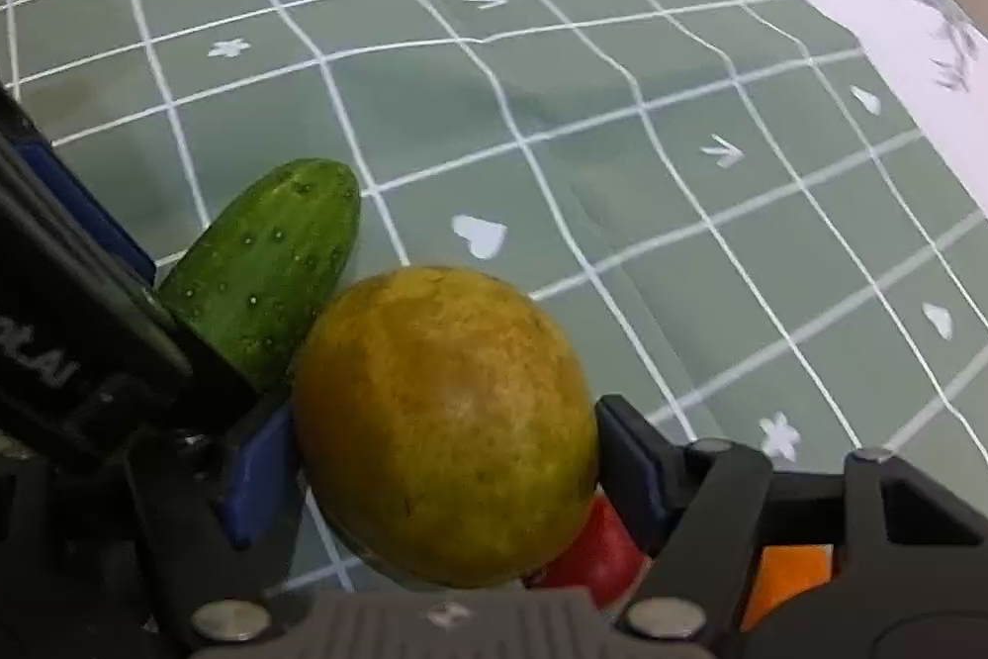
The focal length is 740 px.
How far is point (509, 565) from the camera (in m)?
0.112
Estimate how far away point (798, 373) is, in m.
0.207
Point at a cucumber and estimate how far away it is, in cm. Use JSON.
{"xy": [255, 280], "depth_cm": 16.0}
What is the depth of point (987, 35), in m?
0.368
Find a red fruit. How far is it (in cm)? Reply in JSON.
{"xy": [601, 561], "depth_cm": 14.8}
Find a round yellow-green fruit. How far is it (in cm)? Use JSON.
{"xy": [448, 440], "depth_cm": 10.8}
